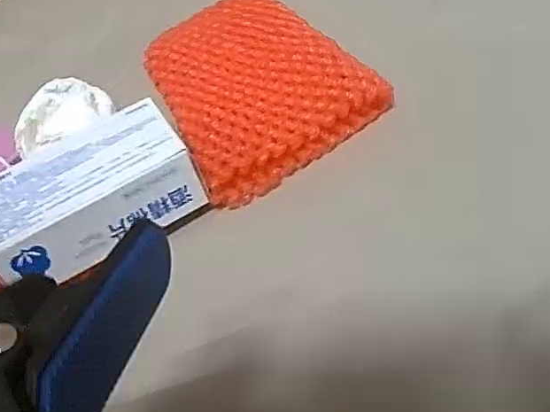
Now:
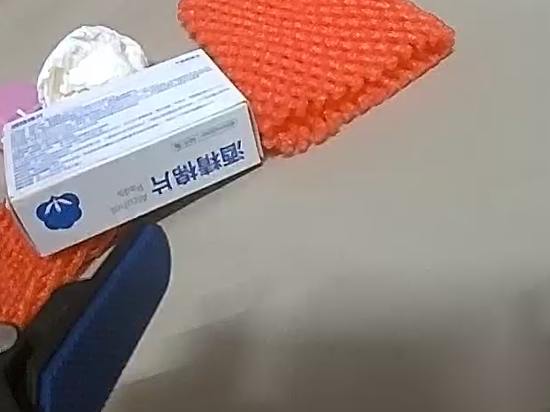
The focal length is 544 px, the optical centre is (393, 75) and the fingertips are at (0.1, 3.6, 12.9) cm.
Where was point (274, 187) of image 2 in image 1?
[222, 234]
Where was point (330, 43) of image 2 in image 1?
[275, 99]
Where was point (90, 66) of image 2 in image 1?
[62, 117]
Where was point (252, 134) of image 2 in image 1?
[197, 182]
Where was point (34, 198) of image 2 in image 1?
[7, 252]
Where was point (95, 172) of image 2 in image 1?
[57, 226]
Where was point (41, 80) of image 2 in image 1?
[18, 130]
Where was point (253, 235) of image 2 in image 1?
[202, 278]
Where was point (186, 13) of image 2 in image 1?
[151, 63]
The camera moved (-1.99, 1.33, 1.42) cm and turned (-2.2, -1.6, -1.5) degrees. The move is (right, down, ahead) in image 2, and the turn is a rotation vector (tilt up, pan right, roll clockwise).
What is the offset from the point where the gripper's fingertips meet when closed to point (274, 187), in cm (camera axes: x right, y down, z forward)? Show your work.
In image 1: (222, 234)
Lens distortion: too large to triangulate
Estimated depth ≈ 21.1 cm
Right of the camera ≈ -4.8 cm
Down from the camera ≈ 4.5 cm
From the fingertips = (right, down, depth) − fingertips = (-4.8, 4.5, 21.1) − (0.1, 3.6, 12.9) = (-4.9, 0.9, 8.2) cm
Between the fingers? no
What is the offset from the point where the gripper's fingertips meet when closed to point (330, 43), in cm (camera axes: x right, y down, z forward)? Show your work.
In image 1: (275, 99)
Lens distortion: small
Corrected for the turn = (275, 99) rotated by (2.2, 1.6, 1.5) degrees = (291, 75)
Parallax in x = 291 − 330 = -39 px
Pixels from centre = 291 − 393 = -102 px
Depth = (focal length × move right − pixels from centre × move ahead) / parallax = (544 × (-1.99) − (-102) × 1.42) / (-39) = (-1082.56 − (-144.84)) / (-39) = -937.72 / (-39) = 24.0 cm
Right of the camera = (x − centre x) × depth / focal length = (330 − 393) × 24.0 / 544 = -2.8 cm
Down from the camera = (y − centre y) × depth / focal length = (43 − 75) × 24.0 / 544 = -1.4 cm
From the fingertips = (right, down, depth) − fingertips = (-2.8, -1.4, 24.0) − (0.1, 3.6, 12.9) = (-2.9, -5.0, 11.1) cm
Between the fingers? no
